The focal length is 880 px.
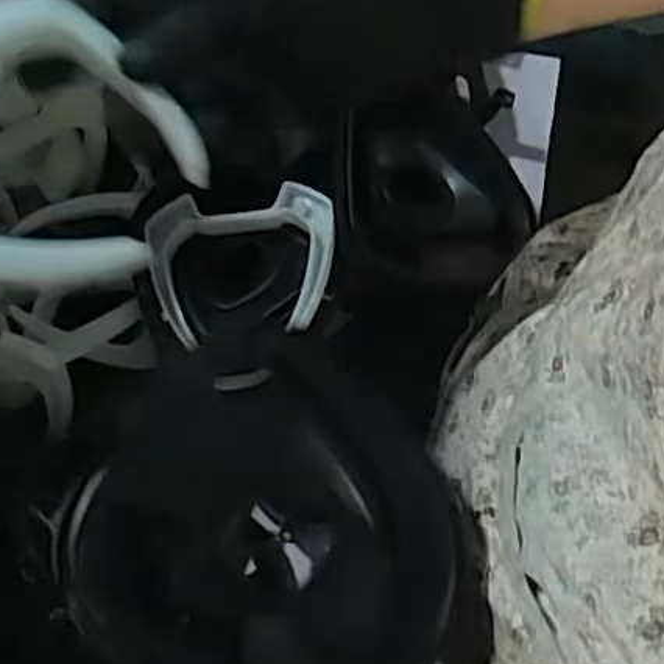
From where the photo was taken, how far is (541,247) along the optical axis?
0.425 metres

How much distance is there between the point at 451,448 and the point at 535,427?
91 mm

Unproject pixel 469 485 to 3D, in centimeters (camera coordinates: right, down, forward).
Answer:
(5.7, 6.3, 36.6)

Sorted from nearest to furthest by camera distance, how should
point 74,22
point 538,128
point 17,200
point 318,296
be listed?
1. point 74,22
2. point 318,296
3. point 17,200
4. point 538,128

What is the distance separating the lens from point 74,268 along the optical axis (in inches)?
10.43

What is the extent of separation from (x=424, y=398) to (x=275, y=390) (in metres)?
0.083

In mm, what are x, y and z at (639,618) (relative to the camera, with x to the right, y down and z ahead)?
(80, 74, 234)

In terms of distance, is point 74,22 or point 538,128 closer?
point 74,22

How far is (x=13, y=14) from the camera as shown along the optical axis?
295mm

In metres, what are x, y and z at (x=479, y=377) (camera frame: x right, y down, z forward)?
(0.065, 0.020, 0.392)

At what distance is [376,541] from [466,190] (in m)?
0.256

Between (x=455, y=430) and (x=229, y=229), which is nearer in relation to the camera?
(x=455, y=430)

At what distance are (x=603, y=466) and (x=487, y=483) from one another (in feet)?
0.289

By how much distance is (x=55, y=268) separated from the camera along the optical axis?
26.3 centimetres

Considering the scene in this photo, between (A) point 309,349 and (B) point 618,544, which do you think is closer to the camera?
(B) point 618,544

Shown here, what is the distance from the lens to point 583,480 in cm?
27.4

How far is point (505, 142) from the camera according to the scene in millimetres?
641

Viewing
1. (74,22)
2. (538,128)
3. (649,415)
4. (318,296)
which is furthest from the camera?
(538,128)

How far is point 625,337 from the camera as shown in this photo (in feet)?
0.817

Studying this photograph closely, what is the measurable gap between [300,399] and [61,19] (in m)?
0.252

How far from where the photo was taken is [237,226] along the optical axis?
0.524 metres

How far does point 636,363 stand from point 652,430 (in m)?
0.018

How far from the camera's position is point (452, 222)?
20.74 inches
